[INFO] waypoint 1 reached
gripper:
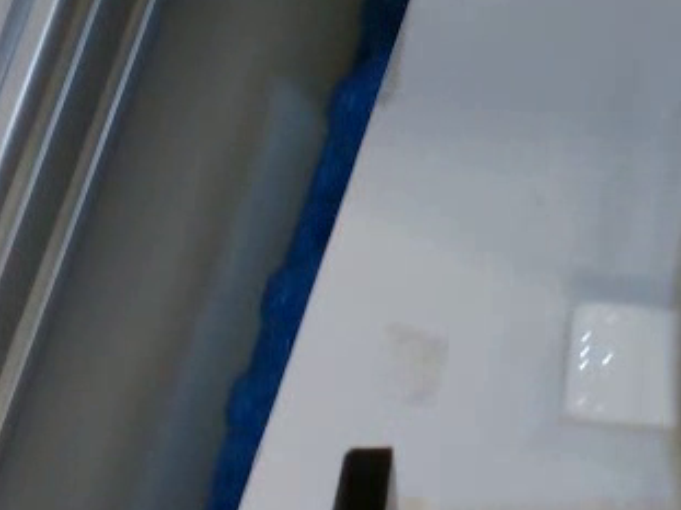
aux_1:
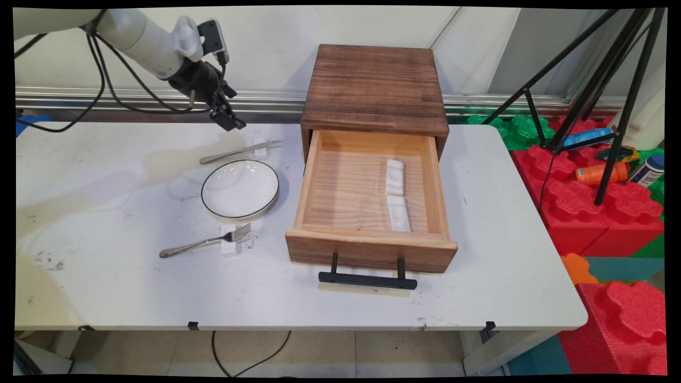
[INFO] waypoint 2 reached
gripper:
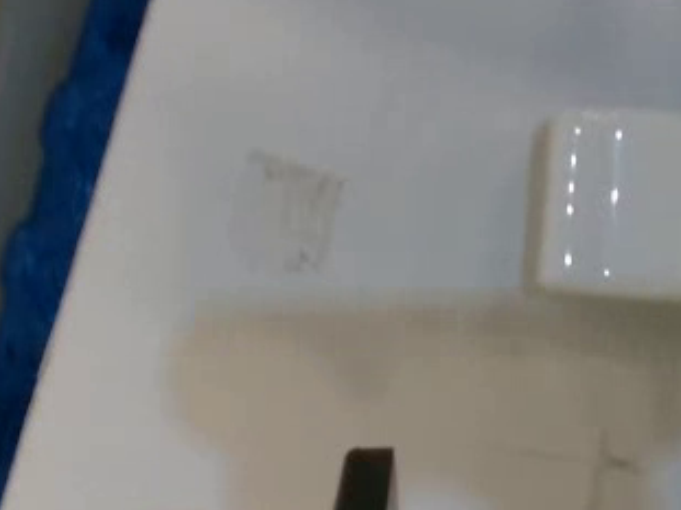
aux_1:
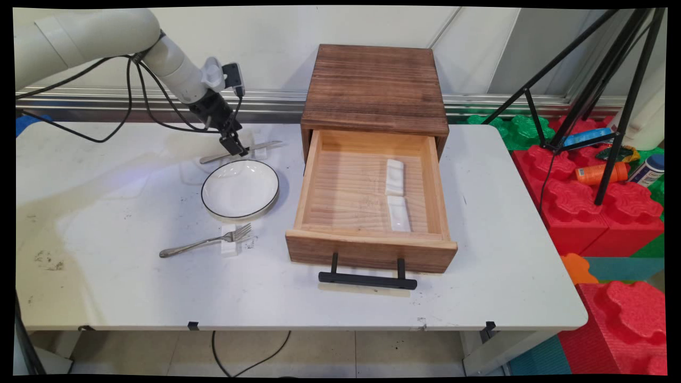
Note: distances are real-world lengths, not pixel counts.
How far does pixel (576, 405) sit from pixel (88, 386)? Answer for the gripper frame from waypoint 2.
Estimated: 92 mm.

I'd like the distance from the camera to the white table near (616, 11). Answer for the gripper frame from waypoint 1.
369 mm, roughly.

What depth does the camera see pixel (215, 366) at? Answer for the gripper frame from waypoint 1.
It's roughly 666 mm from the lens.

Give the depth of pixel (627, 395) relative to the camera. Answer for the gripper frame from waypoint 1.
Around 336 mm.

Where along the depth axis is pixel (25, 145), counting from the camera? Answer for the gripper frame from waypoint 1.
That's 474 mm.

